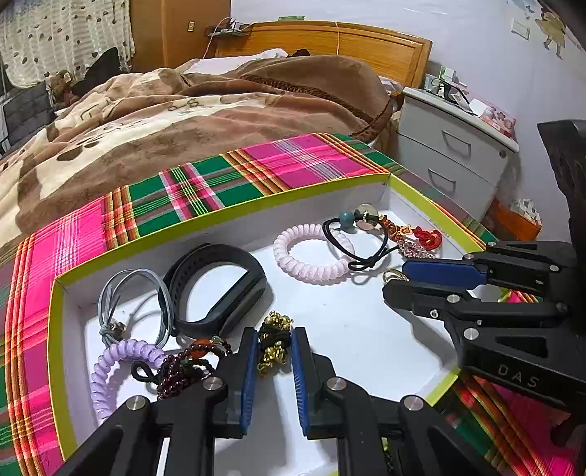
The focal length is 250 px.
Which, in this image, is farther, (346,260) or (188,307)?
(346,260)

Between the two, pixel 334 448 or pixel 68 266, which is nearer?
pixel 334 448

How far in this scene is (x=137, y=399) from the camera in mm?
57

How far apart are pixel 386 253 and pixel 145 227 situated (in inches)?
7.46

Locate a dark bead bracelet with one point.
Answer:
(185, 364)

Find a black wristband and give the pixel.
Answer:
[214,294]

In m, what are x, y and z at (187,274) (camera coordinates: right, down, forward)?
(-0.065, 0.021, 0.144)

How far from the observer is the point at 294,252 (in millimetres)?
172

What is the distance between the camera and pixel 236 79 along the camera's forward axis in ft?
2.560

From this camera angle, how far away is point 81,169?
0.372 meters

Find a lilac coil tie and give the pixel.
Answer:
[116,368]

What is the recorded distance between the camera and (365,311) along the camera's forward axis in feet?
0.480

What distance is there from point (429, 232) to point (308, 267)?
12.1cm

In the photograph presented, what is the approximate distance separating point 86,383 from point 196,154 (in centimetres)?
42.3

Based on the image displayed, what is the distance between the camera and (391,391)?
4.32 inches

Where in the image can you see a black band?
[276,344]

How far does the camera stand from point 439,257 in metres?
0.192

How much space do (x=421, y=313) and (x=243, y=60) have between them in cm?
151.0

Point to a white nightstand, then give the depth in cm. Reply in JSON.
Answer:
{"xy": [453, 151], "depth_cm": 65.1}

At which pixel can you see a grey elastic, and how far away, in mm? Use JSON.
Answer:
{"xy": [132, 303], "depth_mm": 133}

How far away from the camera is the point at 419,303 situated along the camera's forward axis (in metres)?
0.121

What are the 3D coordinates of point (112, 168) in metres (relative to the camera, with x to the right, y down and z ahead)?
(-0.335, -0.143, 0.376)
